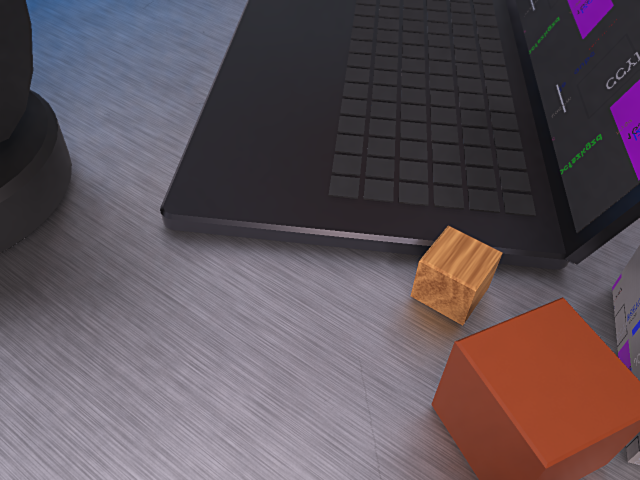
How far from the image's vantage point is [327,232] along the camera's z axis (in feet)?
0.986

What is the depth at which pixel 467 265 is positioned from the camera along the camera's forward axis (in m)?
0.265

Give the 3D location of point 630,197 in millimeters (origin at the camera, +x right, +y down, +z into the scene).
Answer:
(142, -19, 268)

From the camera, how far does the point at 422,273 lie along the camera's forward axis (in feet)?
0.890

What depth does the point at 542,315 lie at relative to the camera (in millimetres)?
221

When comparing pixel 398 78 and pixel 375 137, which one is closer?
pixel 375 137

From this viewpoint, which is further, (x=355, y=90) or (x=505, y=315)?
(x=355, y=90)

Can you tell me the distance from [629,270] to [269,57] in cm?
26.7

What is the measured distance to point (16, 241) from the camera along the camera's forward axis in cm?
29.7

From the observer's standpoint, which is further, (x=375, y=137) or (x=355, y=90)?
(x=355, y=90)

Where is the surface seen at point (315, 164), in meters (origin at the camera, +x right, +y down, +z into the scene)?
(-0.003, -0.043, 0.335)

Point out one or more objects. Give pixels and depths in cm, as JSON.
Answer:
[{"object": "cube", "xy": [455, 274], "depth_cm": 26.2}, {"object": "laptop", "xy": [421, 127], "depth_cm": 36.1}]

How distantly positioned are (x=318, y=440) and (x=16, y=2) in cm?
25.1

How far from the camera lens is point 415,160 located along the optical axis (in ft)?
1.118

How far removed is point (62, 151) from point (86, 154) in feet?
0.105

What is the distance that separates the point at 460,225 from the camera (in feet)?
1.004

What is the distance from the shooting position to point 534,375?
0.667 feet

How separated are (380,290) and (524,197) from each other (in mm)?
100
